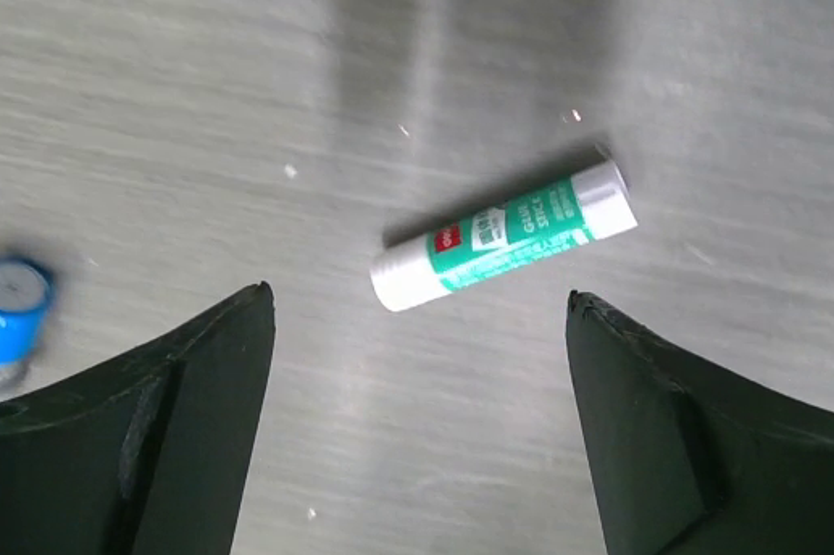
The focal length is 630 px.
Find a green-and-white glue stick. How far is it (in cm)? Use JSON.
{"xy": [583, 208], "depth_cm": 17.6}
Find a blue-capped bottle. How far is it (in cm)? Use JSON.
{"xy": [2, 310], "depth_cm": 21.7}
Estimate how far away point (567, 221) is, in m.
0.18
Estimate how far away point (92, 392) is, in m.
0.08
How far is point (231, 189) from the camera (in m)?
0.20
